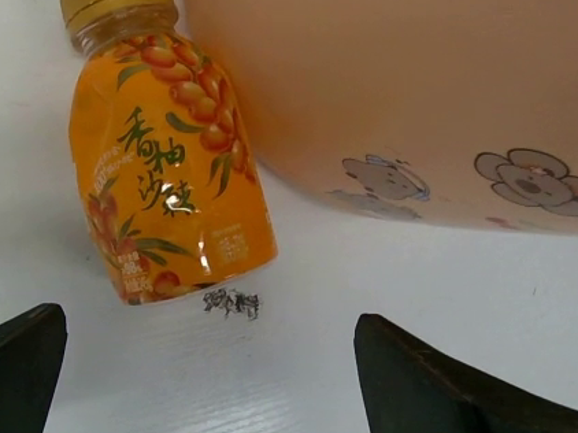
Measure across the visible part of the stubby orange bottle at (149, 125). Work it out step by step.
Physical size: about 6.1 cm
Endpoints: (70, 148), (238, 101)
Apparent size = sqrt((238 - 70)^2 + (148 - 101)^2) = 174 px
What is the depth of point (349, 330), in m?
0.276
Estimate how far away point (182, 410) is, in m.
0.241
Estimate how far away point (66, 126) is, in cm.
21.3
